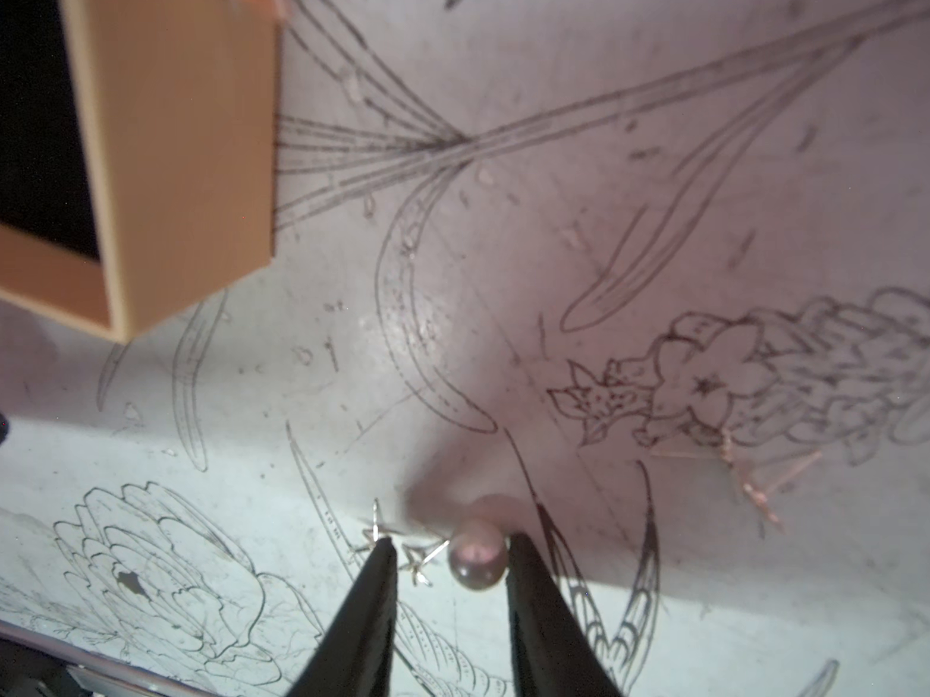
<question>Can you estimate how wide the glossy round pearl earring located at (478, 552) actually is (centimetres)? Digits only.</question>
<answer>1.4</answer>
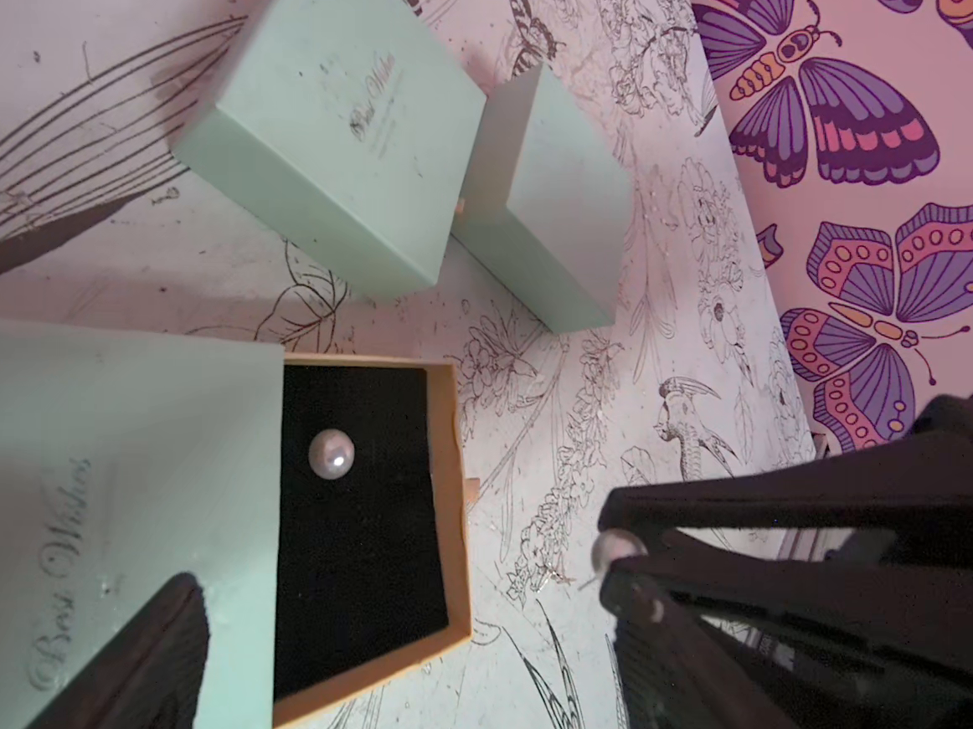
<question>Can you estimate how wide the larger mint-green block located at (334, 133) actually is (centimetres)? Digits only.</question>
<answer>8.9</answer>
